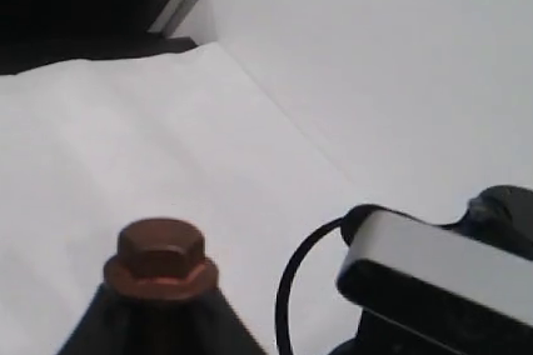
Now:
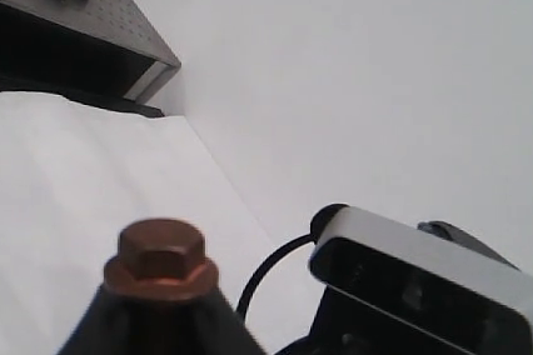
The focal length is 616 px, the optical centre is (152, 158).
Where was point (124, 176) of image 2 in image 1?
[160, 134]
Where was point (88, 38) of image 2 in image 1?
out of view
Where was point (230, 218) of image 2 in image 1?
[279, 148]
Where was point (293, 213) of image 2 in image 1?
[346, 131]
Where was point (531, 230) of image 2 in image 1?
out of view
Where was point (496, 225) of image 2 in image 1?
out of view
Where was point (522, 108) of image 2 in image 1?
out of view
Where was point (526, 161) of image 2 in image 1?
out of view
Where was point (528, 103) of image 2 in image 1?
out of view
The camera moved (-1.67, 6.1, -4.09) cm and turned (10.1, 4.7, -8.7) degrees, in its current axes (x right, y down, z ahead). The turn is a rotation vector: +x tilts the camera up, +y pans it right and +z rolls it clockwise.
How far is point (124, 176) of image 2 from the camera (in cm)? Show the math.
Match in image 1: (160, 134)
Lens distortion: small
Without the rotation = (160, 134) rotated by (-10.1, -4.7, 8.7) degrees = (105, 240)
Disparity in y = 240 - 176 = 64 px
Pixels from centre = 240 - 158 = 82 px
Depth = (focal length * move down - pixels from centre * move ahead) / disparity = (616 * 6.1 - 82 * (-4.09)) / 64 = (3757.6 - (-335.38)) / 64 = 4092.98 / 64 = 64.0 cm
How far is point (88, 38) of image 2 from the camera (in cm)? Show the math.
Match in image 1: out of view, so can't triangulate
Depth: about 67.7 cm
